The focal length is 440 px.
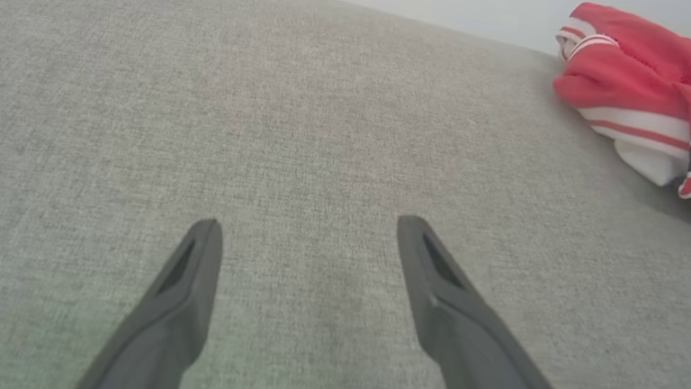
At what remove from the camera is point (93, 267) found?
0.436 feet

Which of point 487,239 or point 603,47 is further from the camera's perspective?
point 603,47

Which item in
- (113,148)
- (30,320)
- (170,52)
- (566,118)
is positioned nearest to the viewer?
(30,320)

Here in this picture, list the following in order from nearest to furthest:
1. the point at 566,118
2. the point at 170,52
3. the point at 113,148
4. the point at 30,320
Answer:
the point at 30,320, the point at 113,148, the point at 170,52, the point at 566,118

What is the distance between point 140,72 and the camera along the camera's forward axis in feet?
0.65

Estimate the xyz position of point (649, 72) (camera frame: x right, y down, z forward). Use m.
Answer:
(0.159, -0.064, 0.235)

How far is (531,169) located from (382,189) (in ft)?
0.28

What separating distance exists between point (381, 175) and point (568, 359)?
9.4cm

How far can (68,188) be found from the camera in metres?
0.15

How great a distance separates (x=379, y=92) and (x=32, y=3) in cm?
19.4

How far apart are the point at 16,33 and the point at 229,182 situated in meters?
0.14

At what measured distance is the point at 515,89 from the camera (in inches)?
10.95

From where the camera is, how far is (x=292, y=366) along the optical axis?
0.13 metres

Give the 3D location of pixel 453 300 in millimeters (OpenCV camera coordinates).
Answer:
(19, 18, 81)

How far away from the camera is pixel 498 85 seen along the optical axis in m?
0.28

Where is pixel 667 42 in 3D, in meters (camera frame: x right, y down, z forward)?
(0.187, -0.088, 0.258)

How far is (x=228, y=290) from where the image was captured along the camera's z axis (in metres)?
0.14

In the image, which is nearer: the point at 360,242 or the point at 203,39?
the point at 360,242

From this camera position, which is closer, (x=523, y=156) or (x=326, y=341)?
(x=326, y=341)

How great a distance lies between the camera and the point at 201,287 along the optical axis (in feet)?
0.27

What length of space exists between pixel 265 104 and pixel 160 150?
0.183ft

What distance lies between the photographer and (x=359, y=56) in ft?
0.84
